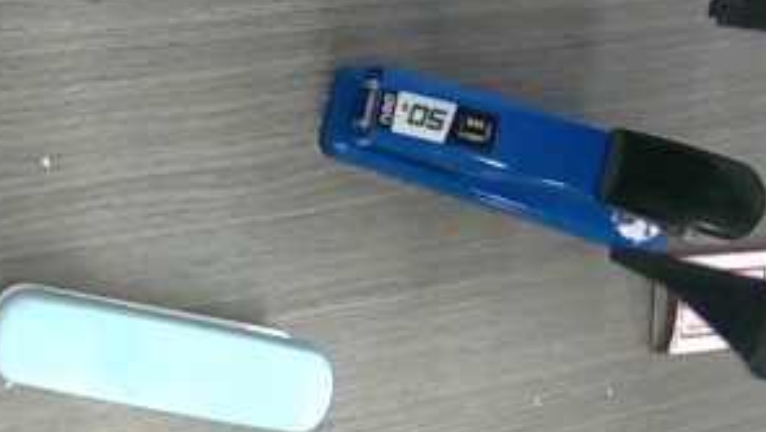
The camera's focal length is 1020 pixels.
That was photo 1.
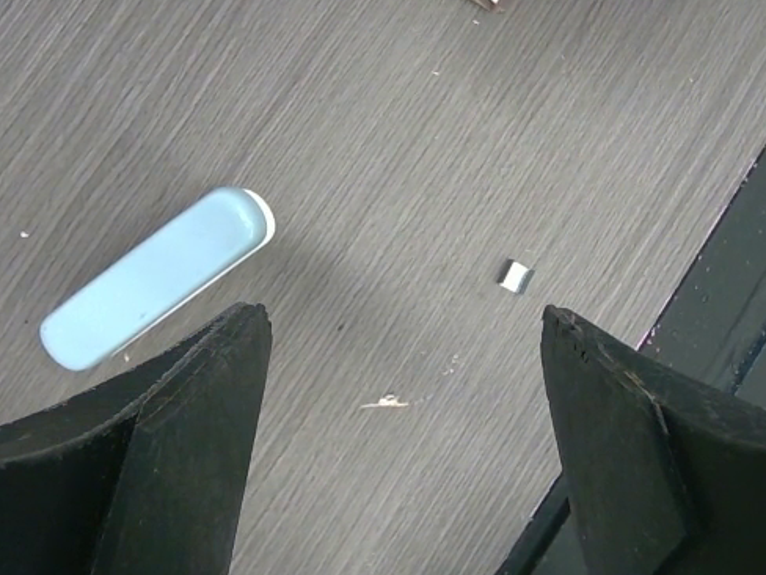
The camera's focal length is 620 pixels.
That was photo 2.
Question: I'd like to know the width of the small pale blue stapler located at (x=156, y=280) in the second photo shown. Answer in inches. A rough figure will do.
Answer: 1 in

